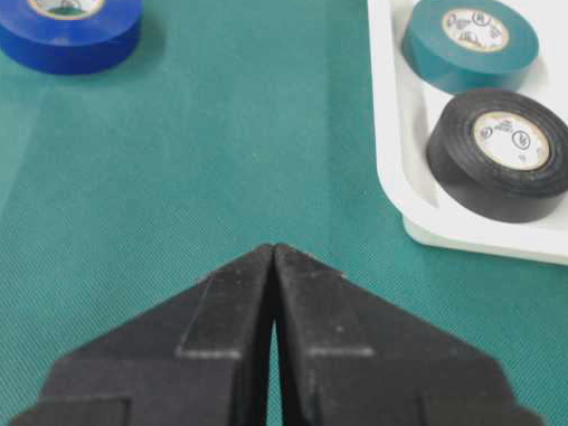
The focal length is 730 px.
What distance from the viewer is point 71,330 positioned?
0.267 meters

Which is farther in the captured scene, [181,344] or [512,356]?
[512,356]

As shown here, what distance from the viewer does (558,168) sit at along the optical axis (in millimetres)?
353

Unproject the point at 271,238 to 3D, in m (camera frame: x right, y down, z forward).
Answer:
(-0.006, 0.011, 0.312)

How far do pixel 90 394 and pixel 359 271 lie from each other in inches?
9.25

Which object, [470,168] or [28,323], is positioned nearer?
[28,323]

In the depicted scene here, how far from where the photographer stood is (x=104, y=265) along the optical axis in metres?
0.288

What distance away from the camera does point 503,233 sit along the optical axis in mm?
294

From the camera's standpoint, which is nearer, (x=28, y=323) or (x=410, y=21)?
(x=28, y=323)

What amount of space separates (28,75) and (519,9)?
0.976ft

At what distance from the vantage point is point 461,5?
0.429 meters

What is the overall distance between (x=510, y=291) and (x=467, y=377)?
24.7 cm

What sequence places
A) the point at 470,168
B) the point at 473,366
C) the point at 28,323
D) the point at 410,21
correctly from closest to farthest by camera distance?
the point at 473,366
the point at 28,323
the point at 470,168
the point at 410,21

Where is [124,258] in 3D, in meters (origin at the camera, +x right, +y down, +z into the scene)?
(-0.064, 0.018, 0.291)

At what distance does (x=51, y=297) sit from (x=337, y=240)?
12.2cm

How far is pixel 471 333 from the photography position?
0.991 ft

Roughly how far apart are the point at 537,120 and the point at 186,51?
0.596ft

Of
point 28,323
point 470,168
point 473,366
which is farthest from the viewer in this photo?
point 470,168

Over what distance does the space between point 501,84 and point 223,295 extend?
0.323 m

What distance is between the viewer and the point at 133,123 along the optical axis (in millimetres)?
339

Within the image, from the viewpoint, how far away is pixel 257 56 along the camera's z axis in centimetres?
38.6

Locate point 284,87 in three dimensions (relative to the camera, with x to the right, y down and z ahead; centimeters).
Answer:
(0.0, -6.4, 37.4)

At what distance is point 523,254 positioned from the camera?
1.022 feet
